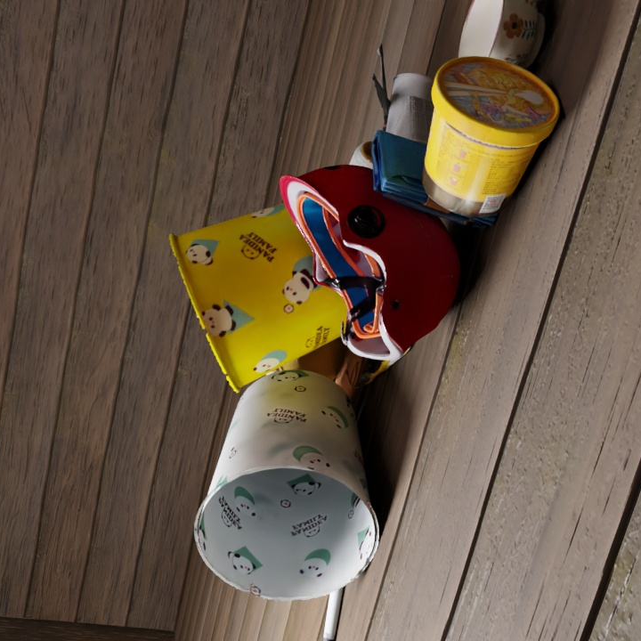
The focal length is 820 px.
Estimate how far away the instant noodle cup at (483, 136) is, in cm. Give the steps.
Edges: (489, 56), (489, 215)
Real size ≈ 15.3 cm
Size in pixels = 215 - 56 = 159 px
Depth = focal length × real size / size in pixels = 820 × 15.3 / 159 = 78.9 cm
